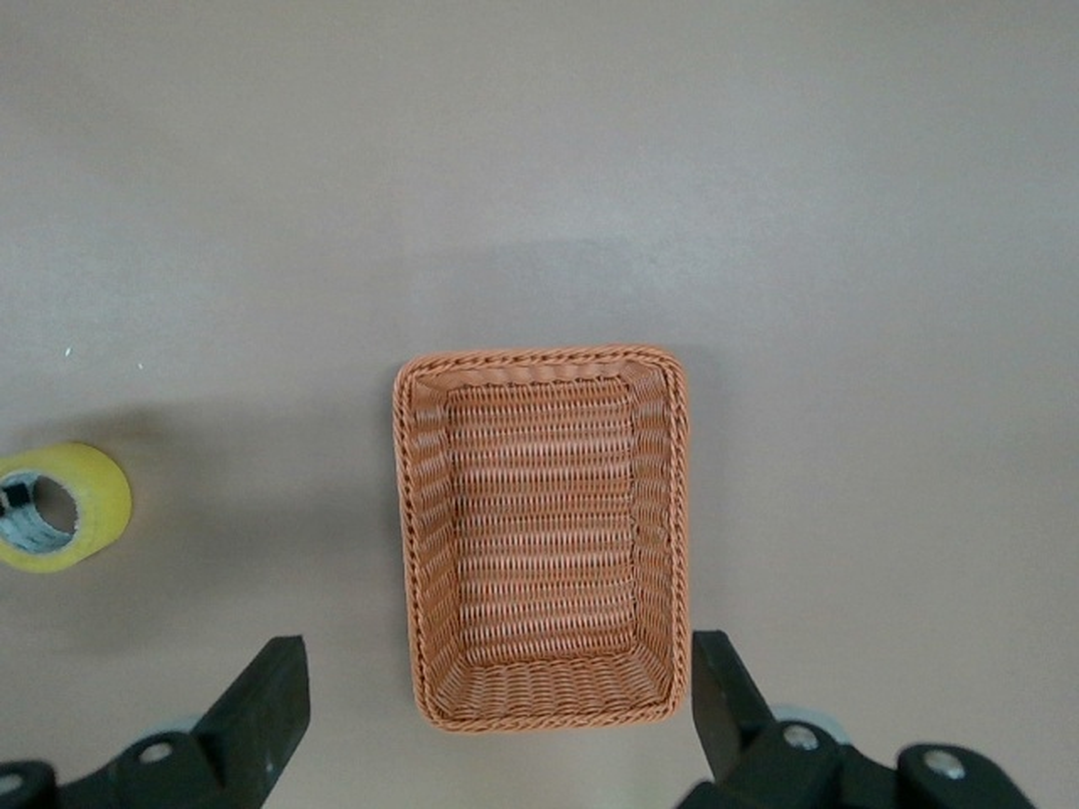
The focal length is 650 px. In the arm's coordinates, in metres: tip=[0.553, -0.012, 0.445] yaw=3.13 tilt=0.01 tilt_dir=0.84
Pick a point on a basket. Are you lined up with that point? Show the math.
Basket: at (542, 459)
Where the gripper would land: (531, 412)
Offset right in the image ≈ 0.009 m
Offset up in the image ≈ -0.044 m
Image right, in the arm's axes = (cos(yaw), sin(yaw)) = (cos(3.13), sin(3.13)) = (-1.000, 0.012)
Image up, in the arm's axes = (-sin(yaw), cos(yaw)) = (-0.012, -1.000)
Move = offset right × image right + offset up × image up = 0.009 × (-1.000, 0.012) + (-0.044) × (-0.012, -1.000) = (-0.008, 0.044) m
Target = tip + move = (0.553, -0.012) + (-0.008, 0.044) = (0.545, 0.032) m
Distance to move = √((-0.008)² + 0.044²) = 0.045 m
Lined up (within 0.02 m)? 0.045 ≥ 0.02, so no
